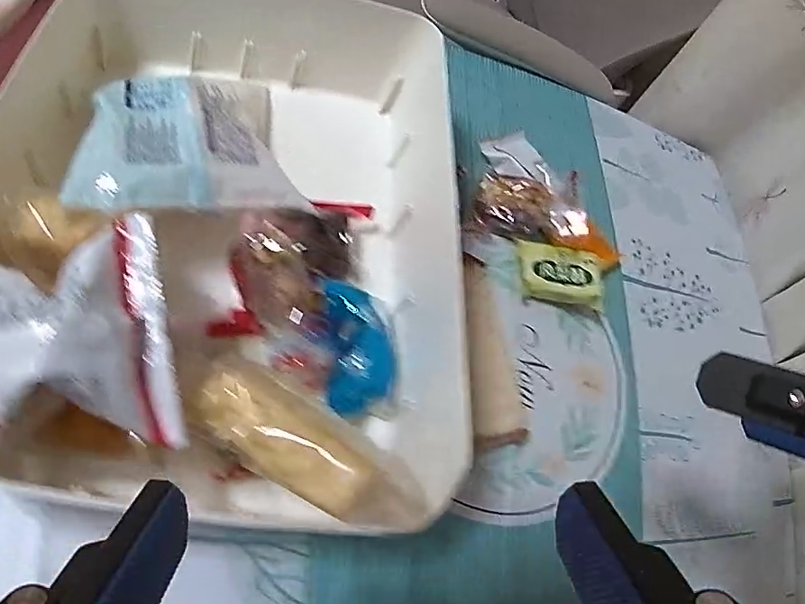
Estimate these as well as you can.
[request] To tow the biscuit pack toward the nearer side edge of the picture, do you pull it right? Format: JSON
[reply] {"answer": "no"}
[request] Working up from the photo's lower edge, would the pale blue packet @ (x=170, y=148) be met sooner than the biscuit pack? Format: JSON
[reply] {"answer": "no"}
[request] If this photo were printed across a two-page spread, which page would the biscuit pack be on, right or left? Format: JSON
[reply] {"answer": "left"}
